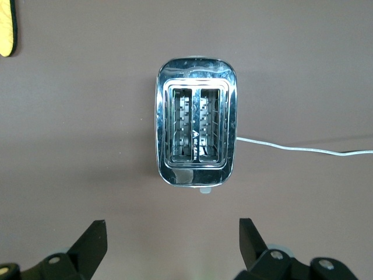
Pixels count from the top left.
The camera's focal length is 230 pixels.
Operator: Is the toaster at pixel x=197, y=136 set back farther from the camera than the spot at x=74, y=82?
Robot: no
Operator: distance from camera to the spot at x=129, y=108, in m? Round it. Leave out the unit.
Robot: 0.60
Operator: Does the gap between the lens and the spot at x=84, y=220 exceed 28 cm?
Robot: yes
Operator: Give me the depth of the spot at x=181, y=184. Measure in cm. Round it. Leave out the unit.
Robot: 45
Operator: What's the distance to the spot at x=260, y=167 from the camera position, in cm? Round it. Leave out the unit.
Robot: 63
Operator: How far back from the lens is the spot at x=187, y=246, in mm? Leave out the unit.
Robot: 671
